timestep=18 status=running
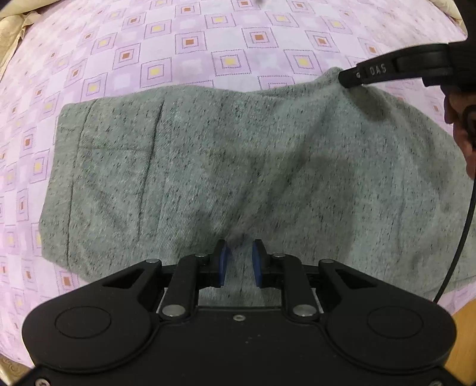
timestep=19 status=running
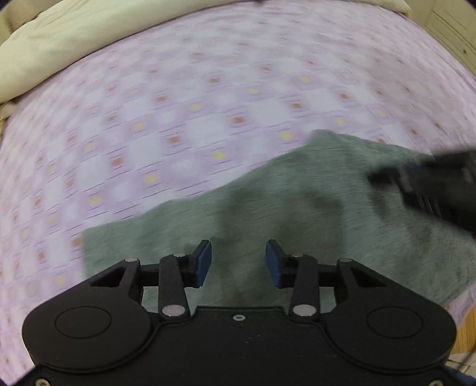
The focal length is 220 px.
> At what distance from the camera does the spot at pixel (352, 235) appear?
210 mm
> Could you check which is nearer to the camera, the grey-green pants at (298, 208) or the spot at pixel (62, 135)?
The grey-green pants at (298, 208)
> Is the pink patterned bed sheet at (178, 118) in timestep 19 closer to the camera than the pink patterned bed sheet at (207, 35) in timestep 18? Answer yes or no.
No
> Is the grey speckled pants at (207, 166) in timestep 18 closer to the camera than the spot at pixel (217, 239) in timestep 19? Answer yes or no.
Yes
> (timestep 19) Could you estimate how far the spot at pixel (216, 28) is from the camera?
395 mm
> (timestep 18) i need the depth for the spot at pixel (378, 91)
177 mm
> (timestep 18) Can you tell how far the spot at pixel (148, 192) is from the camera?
162 mm
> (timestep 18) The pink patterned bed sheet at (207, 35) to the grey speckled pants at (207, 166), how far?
181 mm
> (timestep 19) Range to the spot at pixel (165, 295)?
68 mm
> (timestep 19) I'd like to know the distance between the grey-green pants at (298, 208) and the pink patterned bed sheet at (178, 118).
195 mm
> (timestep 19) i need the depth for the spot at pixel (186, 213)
221 mm
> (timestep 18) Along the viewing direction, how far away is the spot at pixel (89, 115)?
176 mm
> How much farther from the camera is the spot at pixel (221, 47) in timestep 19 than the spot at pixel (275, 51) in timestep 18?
144 mm
